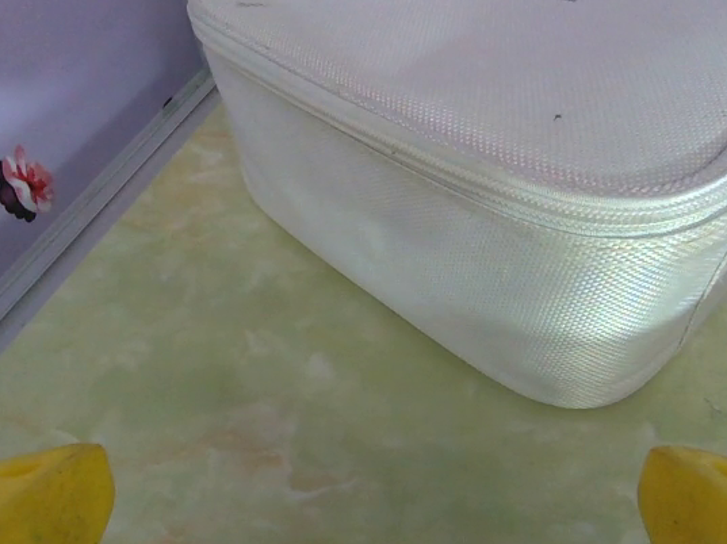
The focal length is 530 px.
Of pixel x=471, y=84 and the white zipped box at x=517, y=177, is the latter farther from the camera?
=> no
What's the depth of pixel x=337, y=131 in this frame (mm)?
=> 174 mm.
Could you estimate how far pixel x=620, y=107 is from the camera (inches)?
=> Looks like 5.6 in.
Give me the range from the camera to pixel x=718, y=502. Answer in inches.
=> The depth is 2.9 in.
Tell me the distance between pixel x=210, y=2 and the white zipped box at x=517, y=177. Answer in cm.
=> Just about 15.5 cm.
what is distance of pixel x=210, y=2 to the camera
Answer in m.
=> Its depth is about 0.212 m.
